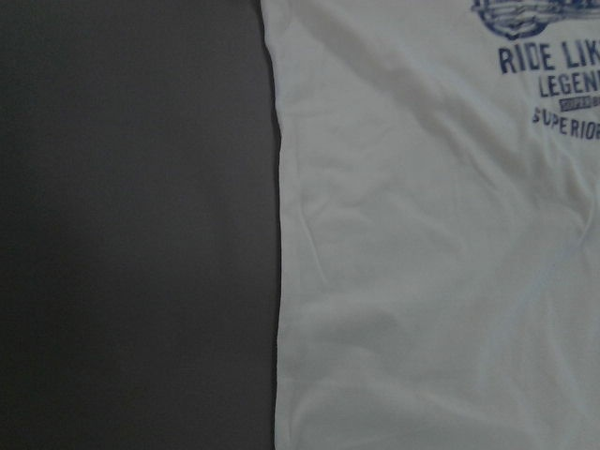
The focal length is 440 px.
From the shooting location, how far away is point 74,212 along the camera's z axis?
0.693 feet

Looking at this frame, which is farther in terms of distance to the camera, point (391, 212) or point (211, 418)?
point (391, 212)

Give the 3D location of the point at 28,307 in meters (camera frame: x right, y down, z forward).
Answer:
(-0.130, 0.038, 0.207)

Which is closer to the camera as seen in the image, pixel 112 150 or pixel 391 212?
pixel 112 150

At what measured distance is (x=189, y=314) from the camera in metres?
0.214

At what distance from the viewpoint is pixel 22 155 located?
0.210 m

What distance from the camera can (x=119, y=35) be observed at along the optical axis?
0.712ft

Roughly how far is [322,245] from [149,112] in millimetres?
110

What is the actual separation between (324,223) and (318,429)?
104 mm

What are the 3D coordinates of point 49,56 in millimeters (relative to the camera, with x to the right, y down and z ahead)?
(-123, -84, 213)

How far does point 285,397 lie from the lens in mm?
218

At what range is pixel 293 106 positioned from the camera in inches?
8.96

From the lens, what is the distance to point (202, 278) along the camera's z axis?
21.5 centimetres

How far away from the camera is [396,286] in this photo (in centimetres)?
23.2

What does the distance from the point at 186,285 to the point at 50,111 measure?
0.108 metres

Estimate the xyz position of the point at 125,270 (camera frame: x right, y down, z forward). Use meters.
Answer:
(-0.085, 0.021, 0.212)

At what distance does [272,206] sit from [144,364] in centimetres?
9.9

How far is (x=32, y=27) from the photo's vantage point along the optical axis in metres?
0.213

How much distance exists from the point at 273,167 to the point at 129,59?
89 mm
